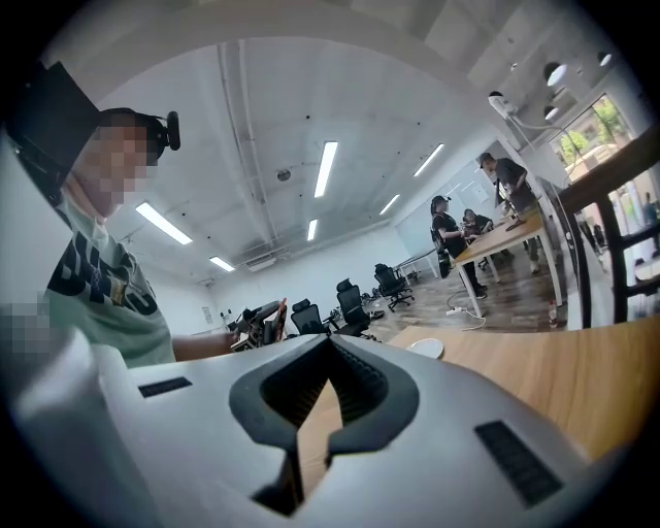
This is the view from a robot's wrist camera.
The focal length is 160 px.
Comparing the spot at 353,264 with the spot at 329,132, the object at greater depth is the spot at 353,264.
The estimated depth of the spot at 384,286 from the camera is 3.74m.
In the depth comparison of the spot at 381,271 and the spot at 249,132, the closer one is the spot at 249,132.
distance from the spot at 353,264 to the spot at 384,286 is roughly 2.23m
From the spot at 249,132 to the spot at 340,157 it is 2.19m.
From where the picture was taken, the spot at 340,157 is about 3.24m away.
In camera coordinates, the spot at 189,277 has a depth of 3.72m.
